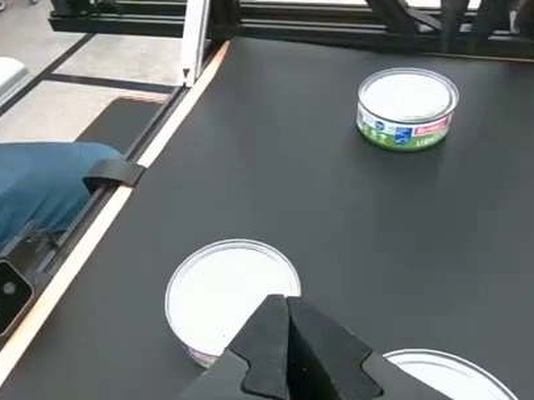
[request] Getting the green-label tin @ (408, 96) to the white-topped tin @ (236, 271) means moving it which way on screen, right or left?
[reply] Left.
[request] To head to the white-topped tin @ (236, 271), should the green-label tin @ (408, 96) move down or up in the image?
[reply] Down.
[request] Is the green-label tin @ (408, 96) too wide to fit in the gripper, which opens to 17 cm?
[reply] No.
